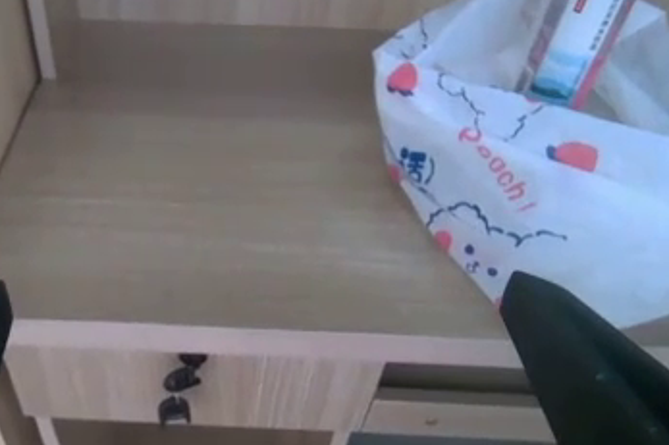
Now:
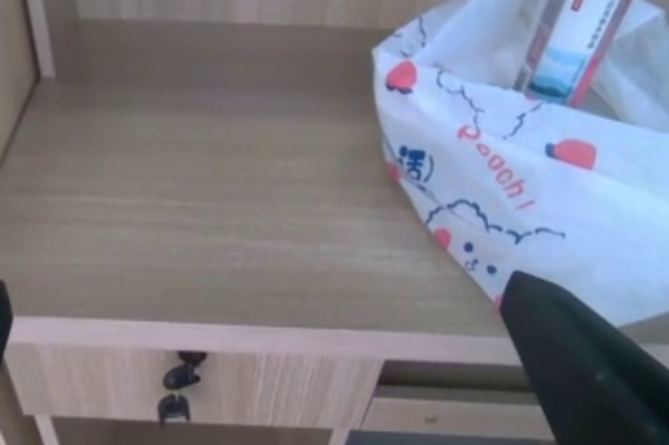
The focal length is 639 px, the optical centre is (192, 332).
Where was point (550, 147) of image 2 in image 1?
[551, 149]
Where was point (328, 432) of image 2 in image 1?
[329, 434]
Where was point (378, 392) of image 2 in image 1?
[379, 394]
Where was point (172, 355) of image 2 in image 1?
[173, 357]
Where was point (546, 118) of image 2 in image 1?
[547, 120]
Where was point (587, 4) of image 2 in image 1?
[589, 6]
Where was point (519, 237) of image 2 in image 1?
[520, 240]
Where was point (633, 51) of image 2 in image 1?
[635, 52]
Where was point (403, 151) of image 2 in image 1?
[404, 153]
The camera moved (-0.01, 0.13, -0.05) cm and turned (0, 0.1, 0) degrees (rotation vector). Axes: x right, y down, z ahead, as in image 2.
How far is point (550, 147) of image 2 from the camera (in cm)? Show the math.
In image 1: (551, 149)
Lens distortion: small
With the camera's turn undone = (551, 149) rotated by (0, -0.1, 0) degrees = (550, 149)
Disparity in y = 149 - 147 = 2 px, too small to triangulate
Depth by eye ≈ 40.7 cm
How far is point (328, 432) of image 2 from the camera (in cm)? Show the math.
In image 1: (329, 434)
Lens distortion: small
With the camera's turn undone = (329, 434) rotated by (0, -0.1, 0) degrees = (328, 434)
Disparity in y = 434 - 432 = 2 px, too small to triangulate
Depth by eye ≈ 59.5 cm
